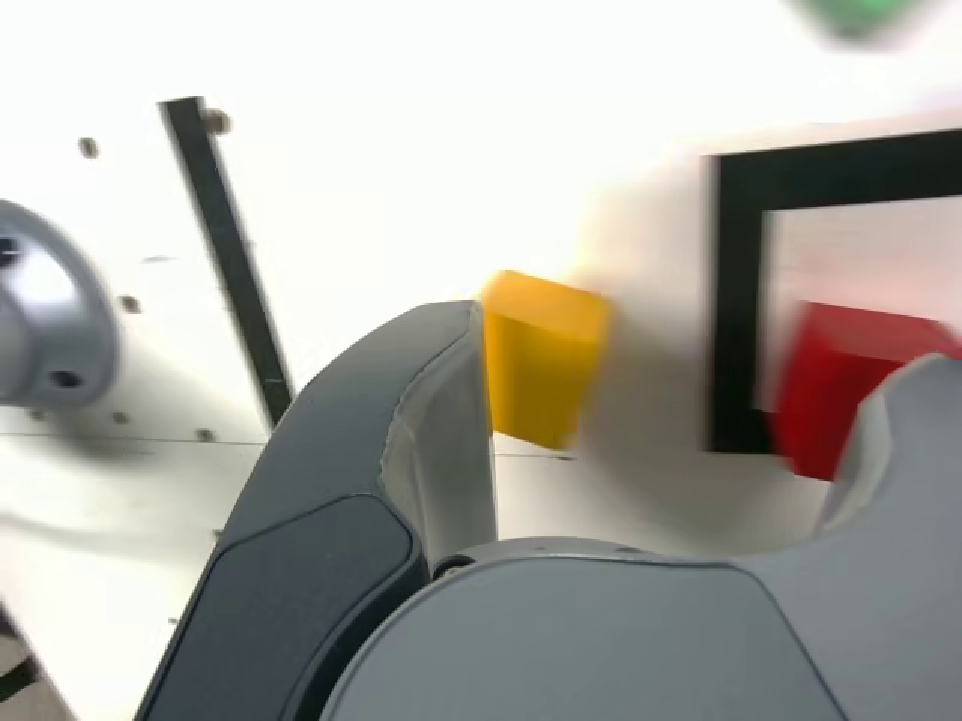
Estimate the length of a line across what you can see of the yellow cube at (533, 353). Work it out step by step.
Real size ~ 5.4 cm
Opposite edges: (510, 435), (554, 283)
Size in pixels = sqrt((554 - 510)**2 + (435 - 283)**2) = 158 px
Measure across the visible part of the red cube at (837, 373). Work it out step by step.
Real size ~ 5.1 cm
Opposite edges: (774, 436), (897, 316)
Size in pixels = sqrt((897 - 774)**2 + (436 - 316)**2) = 172 px
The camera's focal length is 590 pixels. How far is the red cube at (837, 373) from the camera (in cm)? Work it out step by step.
Distance = focal length * real size / size in pixels = 590 * 5.1 / 172 = 17.5 cm
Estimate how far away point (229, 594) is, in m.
0.066
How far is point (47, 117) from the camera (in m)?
0.233
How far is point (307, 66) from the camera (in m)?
0.197
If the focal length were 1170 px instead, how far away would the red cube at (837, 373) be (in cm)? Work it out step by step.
Distance = focal length * real size / size in pixels = 1170 * 5.1 / 172 = 34.7 cm
